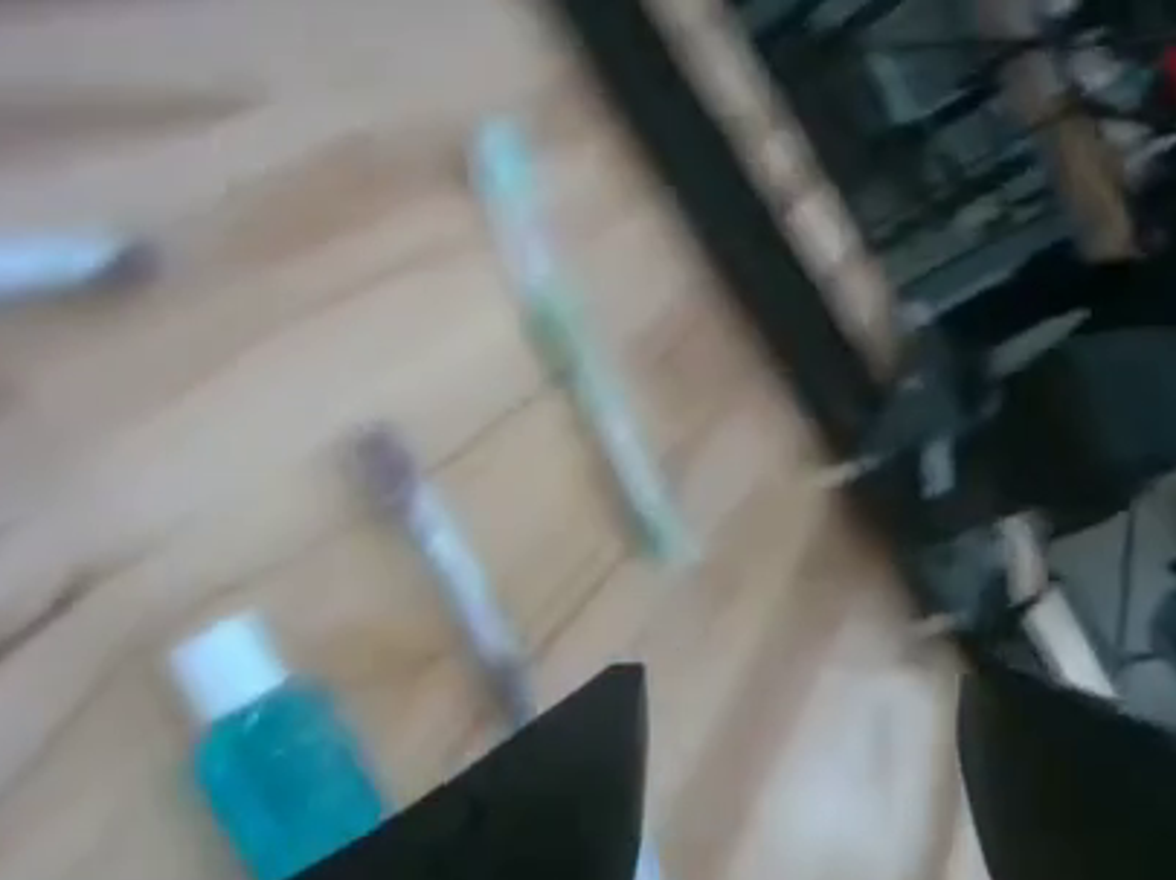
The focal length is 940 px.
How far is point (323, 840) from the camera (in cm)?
23.7
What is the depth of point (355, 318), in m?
0.308
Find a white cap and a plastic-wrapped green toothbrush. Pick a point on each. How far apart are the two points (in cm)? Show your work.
White cap: pixel (222, 666), depth ≈ 23.9 cm
Plastic-wrapped green toothbrush: pixel (564, 338), depth ≈ 38.3 cm
Gap in the image plane ≈ 12.9 cm
Depth gap = 38.3 - 23.9 = 14.4 cm
Straight-line distance = √(gap in the image plane² + depth gap²) = √(12.9² + 14.4²) = 19.3 cm
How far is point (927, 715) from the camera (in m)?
0.513
